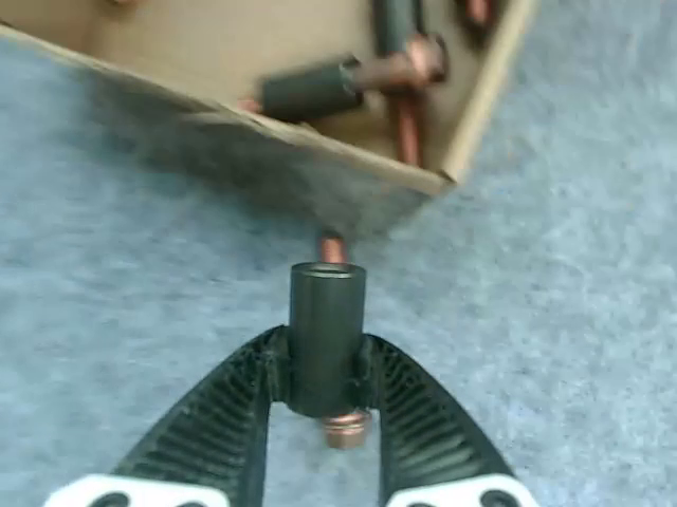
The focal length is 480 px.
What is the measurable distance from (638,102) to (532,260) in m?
0.065

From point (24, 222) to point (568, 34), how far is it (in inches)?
8.59

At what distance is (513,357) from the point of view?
172 millimetres

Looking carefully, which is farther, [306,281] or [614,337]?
[614,337]

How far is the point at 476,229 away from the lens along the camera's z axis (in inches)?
6.80

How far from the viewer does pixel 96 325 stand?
0.189 metres

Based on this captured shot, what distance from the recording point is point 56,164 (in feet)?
0.623

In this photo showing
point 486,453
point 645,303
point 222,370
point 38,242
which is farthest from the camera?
point 38,242

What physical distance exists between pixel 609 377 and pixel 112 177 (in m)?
0.199

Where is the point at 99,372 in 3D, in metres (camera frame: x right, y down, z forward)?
(-0.099, 0.047, 0.189)

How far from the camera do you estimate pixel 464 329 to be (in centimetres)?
17.4

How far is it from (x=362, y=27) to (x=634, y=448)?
0.180 metres

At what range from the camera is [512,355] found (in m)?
0.172

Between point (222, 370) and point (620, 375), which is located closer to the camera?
point (222, 370)

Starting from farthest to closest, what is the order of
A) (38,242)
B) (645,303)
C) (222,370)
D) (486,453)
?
1. (38,242)
2. (645,303)
3. (222,370)
4. (486,453)

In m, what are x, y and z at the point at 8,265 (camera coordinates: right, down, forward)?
(-0.137, 0.005, 0.192)

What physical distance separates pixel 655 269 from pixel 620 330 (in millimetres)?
24

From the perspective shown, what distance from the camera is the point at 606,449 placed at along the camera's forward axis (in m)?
0.170

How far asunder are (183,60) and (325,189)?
7.4 cm

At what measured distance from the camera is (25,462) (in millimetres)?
192

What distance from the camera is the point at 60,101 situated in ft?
0.623

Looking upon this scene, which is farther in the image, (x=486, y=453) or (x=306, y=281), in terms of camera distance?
(x=306, y=281)

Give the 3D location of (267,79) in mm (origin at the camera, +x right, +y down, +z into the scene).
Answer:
(-29, -60, 164)
